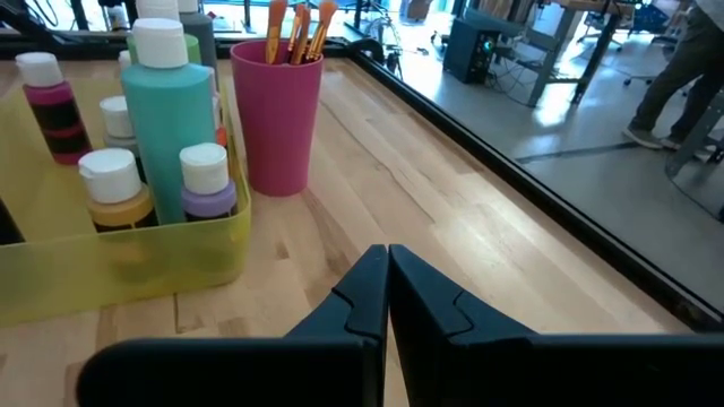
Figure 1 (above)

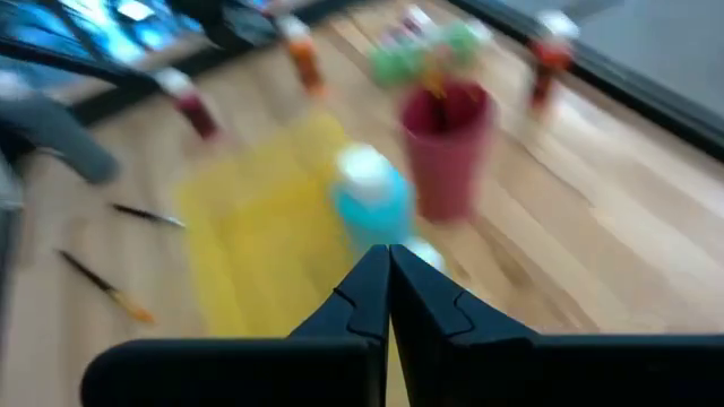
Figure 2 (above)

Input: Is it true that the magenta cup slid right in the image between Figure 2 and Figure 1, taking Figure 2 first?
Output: no
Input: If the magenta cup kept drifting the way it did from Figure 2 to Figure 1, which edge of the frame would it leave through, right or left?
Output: left
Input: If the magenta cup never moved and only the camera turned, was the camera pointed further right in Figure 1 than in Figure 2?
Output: yes
